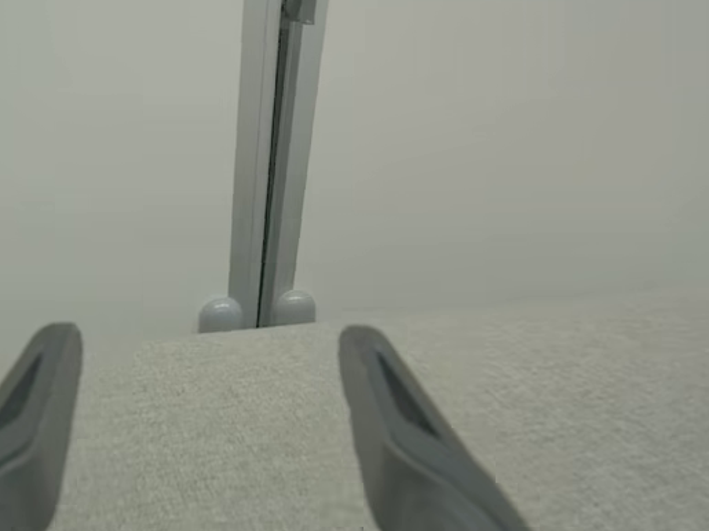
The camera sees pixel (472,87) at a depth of 23.8 inches.
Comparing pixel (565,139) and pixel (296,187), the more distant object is pixel (565,139).
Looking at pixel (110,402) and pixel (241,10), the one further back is pixel (241,10).
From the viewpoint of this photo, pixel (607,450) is 9.0 inches away.
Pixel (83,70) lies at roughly 18.1 inches from the camera.
